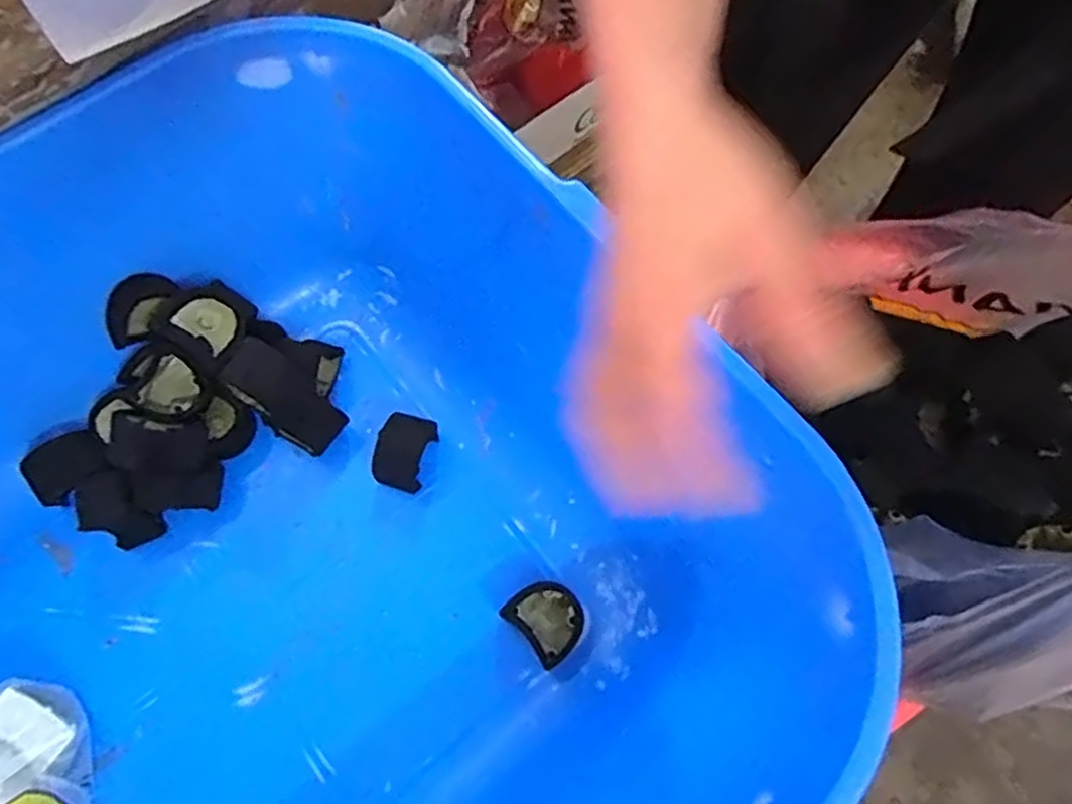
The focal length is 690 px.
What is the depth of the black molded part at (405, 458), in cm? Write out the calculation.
Edges: (416, 416), (391, 487)
Physical size ≈ 5.2 cm
Apparent size = √((416 - 391)² + (487 - 416)²) = 75 px
Distance from the camera = focal length · physical size / apparent size = 690 · 5.2 / 75 = 47.8 cm
